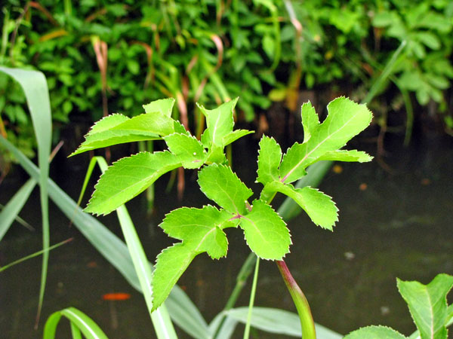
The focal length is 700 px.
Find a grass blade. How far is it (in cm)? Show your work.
Pixel: (384, 74)
Edge pixels: (365, 102), (405, 41)
Apparent size = sqrt((405 - 365)^2 + (102 - 41)^2) = 73 px
Physical size: about 7.3 cm
Depth = focal length * physical size / apparent size = 700 * 7.3 / 73 = 70.0 cm
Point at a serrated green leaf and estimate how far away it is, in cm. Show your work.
Pixel: (192, 245)
Edge pixels: (152, 303), (216, 209)
Apparent size = sqrt((216 - 152)^2 + (303 - 209)^2) = 114 px
Physical size: about 6.7 cm
Depth = focal length * physical size / apparent size = 700 * 6.7 / 114 = 41.1 cm
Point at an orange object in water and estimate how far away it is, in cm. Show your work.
Pixel: (116, 296)
Edge pixels: (102, 297), (130, 296)
Apparent size = sqrt((130 - 102)^2 + (297 - 296)^2) = 28 px
Physical size: about 5.6 cm
Depth = focal length * physical size / apparent size = 700 * 5.6 / 28 = 140.0 cm
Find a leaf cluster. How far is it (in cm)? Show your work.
Pixel: (221, 178)
Edge pixels: (92, 196), (371, 158)
Apparent size = sqrt((371 - 92)^2 + (196 - 158)^2) = 282 px
Physical size: about 16.9 cm
Depth = focal length * physical size / apparent size = 700 * 16.9 / 282 = 42.0 cm
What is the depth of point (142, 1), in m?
1.916
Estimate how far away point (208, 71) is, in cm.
189.8
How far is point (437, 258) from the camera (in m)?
1.541
